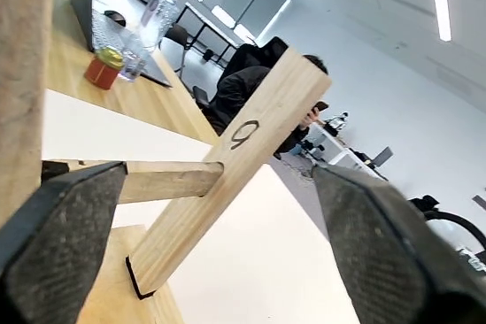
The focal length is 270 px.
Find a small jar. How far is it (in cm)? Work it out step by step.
Pixel: (103, 70)
Opposite edges: (95, 84), (115, 50)
Size in pixels = sqrt((115 - 95)^2 + (84 - 50)^2) = 39 px
True size ≈ 7.5 cm
Distance from the camera = focal length * true size / size in pixels = 270 * 7.5 / 39 = 51.9 cm
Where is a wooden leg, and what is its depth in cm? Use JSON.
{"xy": [272, 110], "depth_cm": 17.5}
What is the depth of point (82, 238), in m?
0.068
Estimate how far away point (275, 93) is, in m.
0.176
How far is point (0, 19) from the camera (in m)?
0.072
